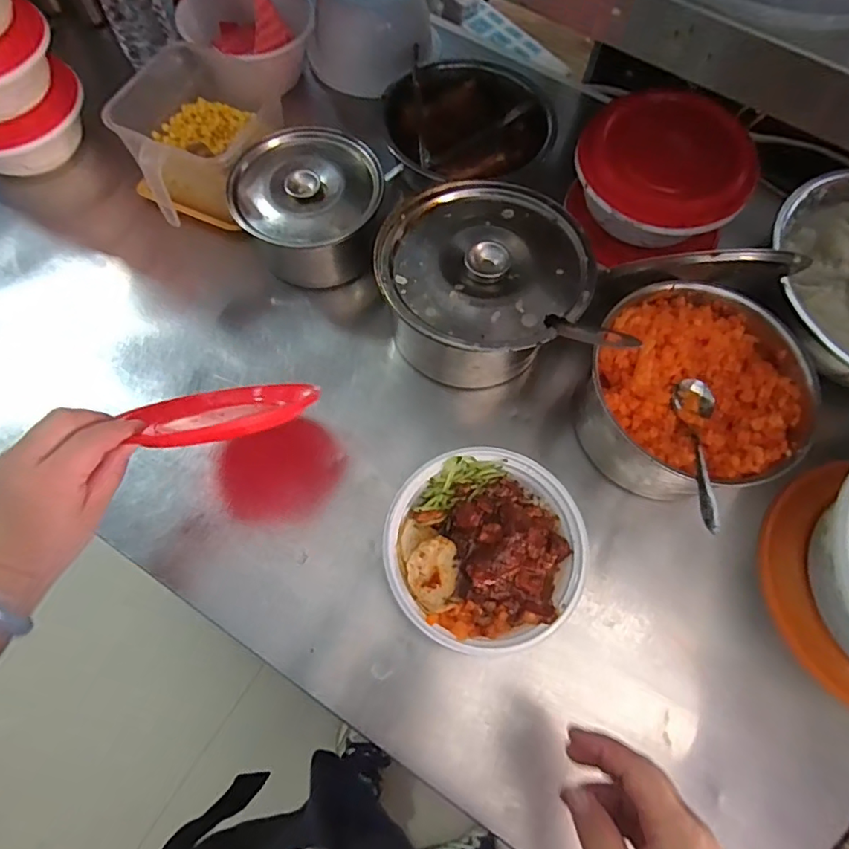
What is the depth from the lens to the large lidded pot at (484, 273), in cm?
54.8
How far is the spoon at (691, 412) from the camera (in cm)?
44.4
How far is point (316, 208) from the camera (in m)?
0.530
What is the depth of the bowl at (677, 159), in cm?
53.6
